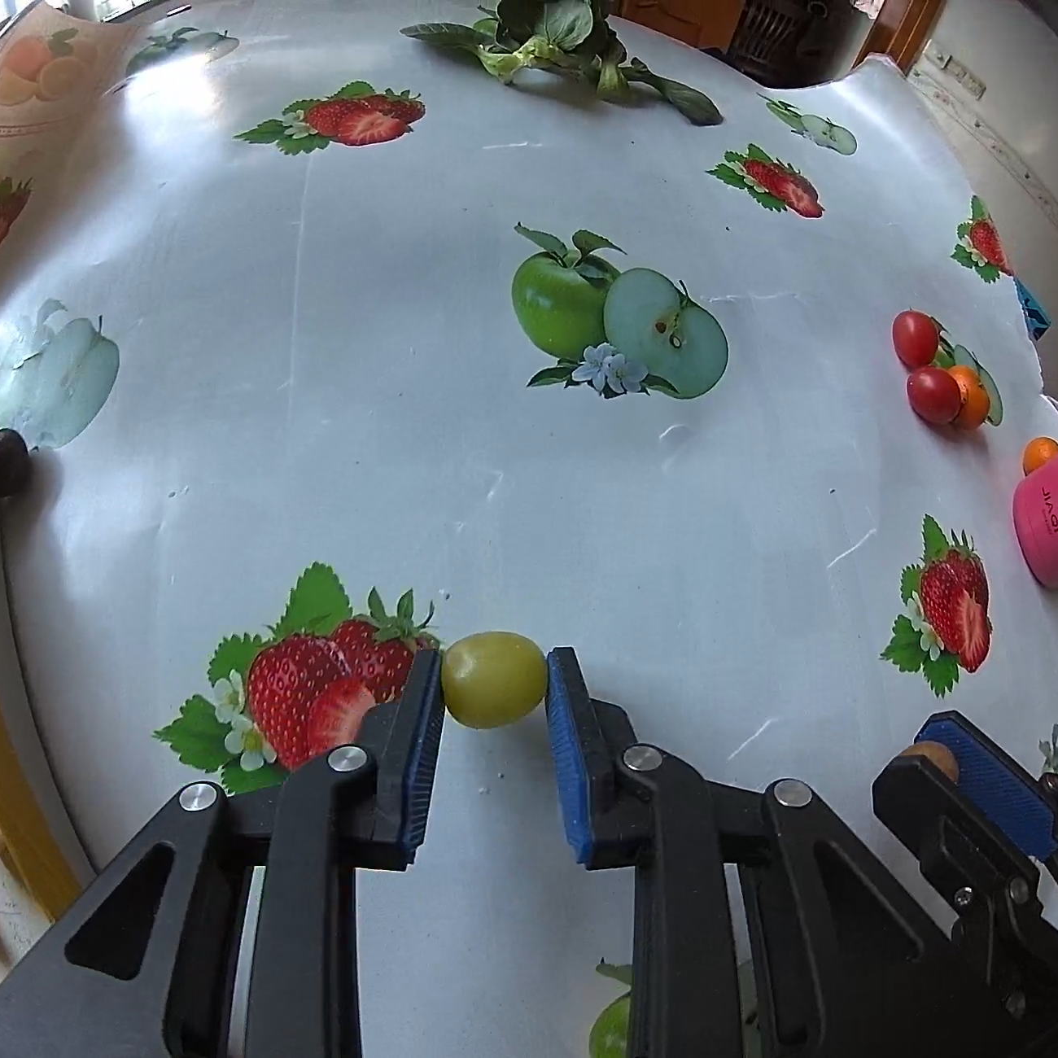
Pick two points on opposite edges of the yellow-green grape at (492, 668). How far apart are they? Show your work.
Real size ≈ 2.1 cm
Opposite edges: (487, 631), (500, 725)
Size in pixels = √((500 − 487)² + (725 − 631)²) = 95 px
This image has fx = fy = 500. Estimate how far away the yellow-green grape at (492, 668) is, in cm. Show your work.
Depth = focal length × real size / size in pixels = 500 × 2.1 / 95 = 11.1 cm
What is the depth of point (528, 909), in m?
0.117
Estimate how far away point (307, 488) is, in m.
0.154
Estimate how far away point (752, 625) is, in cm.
15.0
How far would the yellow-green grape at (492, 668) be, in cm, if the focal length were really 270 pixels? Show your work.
Depth = focal length × real size / size in pixels = 270 × 2.1 / 95 = 6.0 cm
